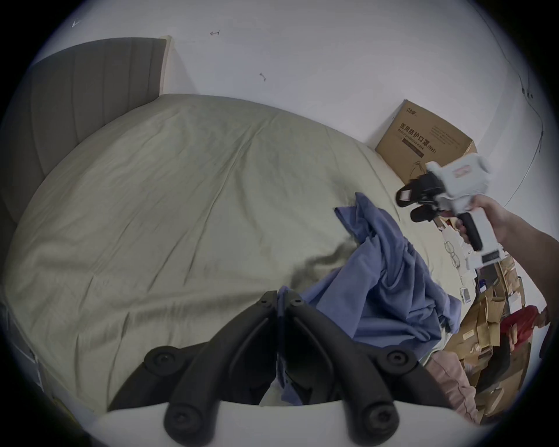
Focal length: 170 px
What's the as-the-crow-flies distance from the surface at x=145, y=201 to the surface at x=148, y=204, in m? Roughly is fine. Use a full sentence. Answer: Measured point to point, the surface at x=145, y=201 and the surface at x=148, y=204 are 0.01 m apart.
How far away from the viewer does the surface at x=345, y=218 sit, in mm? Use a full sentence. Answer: The surface at x=345, y=218 has a depth from the camera of 306 mm.
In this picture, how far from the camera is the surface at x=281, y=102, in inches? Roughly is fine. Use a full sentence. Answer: Measured from the camera, the surface at x=281, y=102 is 31 in away.
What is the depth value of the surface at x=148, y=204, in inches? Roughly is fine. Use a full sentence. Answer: From where the picture was taken, the surface at x=148, y=204 is about 8 in away.
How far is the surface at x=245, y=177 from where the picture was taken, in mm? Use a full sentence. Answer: The surface at x=245, y=177 has a depth from the camera of 294 mm.
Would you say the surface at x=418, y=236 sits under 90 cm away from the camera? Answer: Yes
